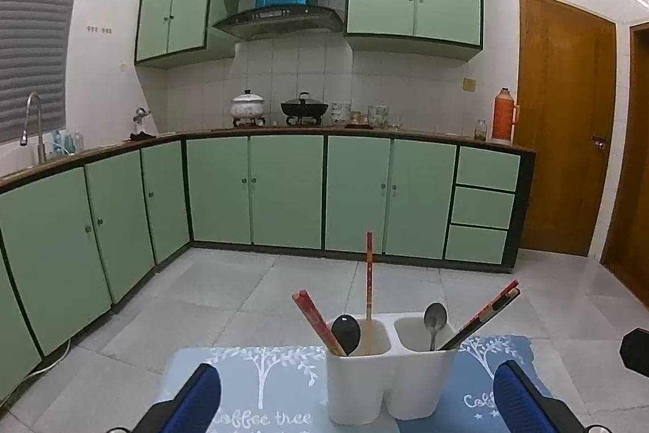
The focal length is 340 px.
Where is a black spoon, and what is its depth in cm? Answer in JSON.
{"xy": [345, 328], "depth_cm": 39.3}
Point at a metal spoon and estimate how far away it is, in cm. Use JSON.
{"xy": [435, 316], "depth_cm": 40.5}
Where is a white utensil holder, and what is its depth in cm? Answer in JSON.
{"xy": [401, 371], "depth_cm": 36.2}
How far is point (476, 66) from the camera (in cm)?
195.7
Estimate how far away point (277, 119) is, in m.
2.252
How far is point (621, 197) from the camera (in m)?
2.038
